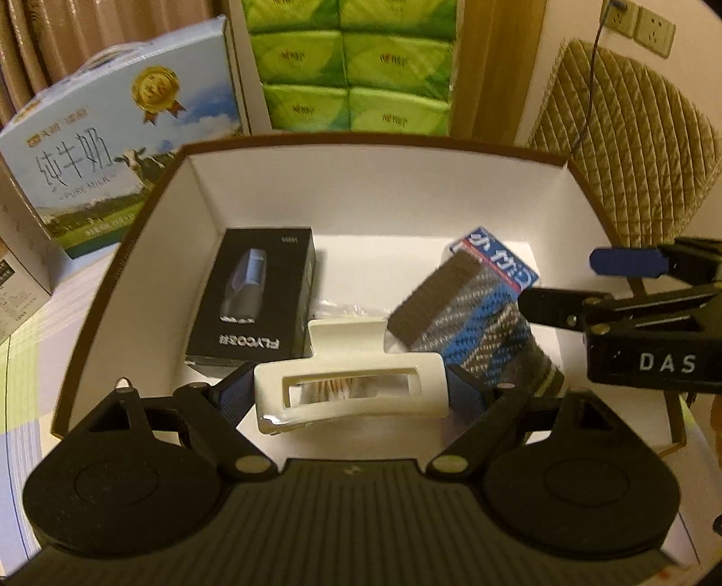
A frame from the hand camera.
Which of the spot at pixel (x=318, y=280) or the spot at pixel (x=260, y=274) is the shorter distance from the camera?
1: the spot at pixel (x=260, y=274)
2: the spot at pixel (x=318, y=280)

1

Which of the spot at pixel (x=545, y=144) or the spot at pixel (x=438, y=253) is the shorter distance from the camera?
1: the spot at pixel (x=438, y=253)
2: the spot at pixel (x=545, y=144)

1

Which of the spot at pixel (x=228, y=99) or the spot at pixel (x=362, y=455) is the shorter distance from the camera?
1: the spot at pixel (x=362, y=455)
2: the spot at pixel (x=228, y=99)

1

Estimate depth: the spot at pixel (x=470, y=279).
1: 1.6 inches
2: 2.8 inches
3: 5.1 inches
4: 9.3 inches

4

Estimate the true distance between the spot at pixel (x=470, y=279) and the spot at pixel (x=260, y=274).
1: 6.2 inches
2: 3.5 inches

1

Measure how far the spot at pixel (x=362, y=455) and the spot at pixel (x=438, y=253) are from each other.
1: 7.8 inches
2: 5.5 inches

1

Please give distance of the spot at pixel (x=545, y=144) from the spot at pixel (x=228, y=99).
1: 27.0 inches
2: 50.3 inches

1

